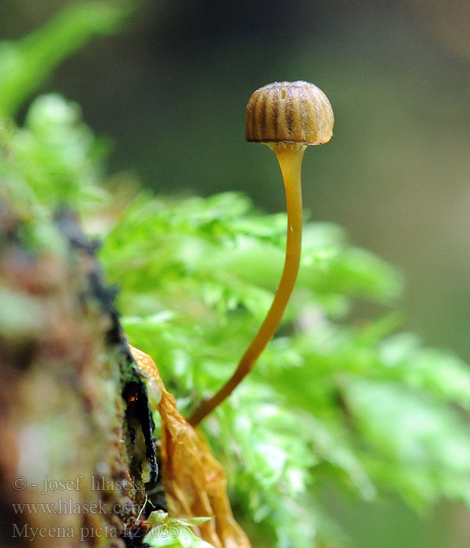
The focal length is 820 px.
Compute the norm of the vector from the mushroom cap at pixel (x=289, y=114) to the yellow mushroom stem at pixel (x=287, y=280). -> 1.2 centimetres
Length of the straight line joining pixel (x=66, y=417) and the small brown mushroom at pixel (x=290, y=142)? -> 2.3 centimetres
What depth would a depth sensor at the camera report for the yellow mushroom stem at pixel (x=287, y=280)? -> 5.8 centimetres
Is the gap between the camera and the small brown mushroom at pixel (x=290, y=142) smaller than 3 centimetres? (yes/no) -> No
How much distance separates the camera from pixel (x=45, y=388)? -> 4.4 centimetres
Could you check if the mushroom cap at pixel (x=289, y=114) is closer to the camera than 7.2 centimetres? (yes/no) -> Yes
